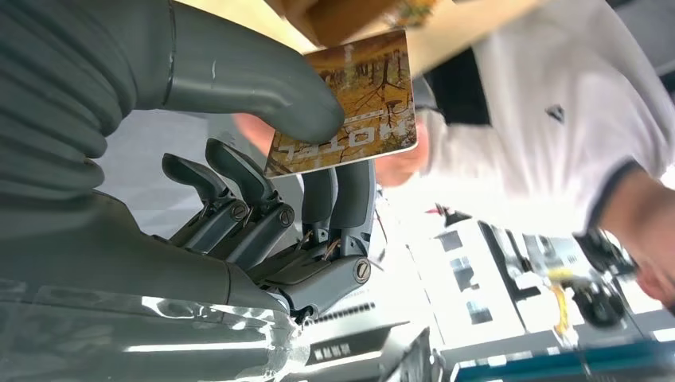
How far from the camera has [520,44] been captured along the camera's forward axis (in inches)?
22.20

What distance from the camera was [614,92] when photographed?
1.697 feet

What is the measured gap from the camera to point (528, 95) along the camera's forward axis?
0.556 metres

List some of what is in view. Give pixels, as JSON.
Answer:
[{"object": "card", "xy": [350, 107]}]

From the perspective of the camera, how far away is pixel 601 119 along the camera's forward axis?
0.517m

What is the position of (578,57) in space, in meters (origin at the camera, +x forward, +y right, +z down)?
(0.539, 0.368, -0.202)

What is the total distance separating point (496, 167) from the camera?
22.24 inches

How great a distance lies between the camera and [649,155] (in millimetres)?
510

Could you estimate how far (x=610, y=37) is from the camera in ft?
1.755

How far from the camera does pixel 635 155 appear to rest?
1.666 ft

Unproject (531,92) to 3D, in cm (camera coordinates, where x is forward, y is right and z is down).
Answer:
(55.5, 30.4, -15.3)
